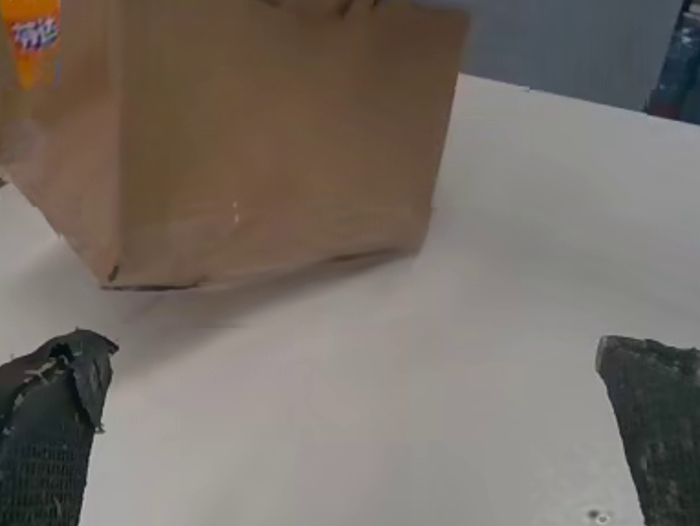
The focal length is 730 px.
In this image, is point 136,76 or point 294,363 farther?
point 294,363

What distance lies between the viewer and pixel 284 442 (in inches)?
11.99

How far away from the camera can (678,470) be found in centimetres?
8.4

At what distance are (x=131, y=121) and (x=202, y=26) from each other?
0.04 meters

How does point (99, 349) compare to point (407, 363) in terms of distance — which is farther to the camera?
point (407, 363)

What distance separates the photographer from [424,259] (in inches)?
16.77

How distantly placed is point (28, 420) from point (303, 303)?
313 mm

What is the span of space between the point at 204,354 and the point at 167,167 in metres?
0.10

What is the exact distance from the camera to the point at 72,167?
285mm

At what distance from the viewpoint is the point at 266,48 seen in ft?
0.98

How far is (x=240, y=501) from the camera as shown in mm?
277

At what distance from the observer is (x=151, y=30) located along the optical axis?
0.26 meters

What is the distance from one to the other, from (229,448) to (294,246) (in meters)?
0.10

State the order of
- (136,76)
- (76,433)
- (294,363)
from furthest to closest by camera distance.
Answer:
(294,363), (136,76), (76,433)

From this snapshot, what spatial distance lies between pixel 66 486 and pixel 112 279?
0.692ft

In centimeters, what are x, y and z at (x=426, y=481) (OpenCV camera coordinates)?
(3.0, 8.9, 29.2)

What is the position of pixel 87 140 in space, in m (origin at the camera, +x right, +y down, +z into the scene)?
(-0.102, -0.047, 0.276)

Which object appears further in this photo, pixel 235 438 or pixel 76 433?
pixel 235 438

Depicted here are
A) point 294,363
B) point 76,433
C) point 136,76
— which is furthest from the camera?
point 294,363

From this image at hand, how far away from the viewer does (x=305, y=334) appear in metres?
0.36

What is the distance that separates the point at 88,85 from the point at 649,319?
0.30 metres

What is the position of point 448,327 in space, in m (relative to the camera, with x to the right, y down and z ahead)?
(0.050, 0.034, 0.377)

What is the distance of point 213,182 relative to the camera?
0.992ft
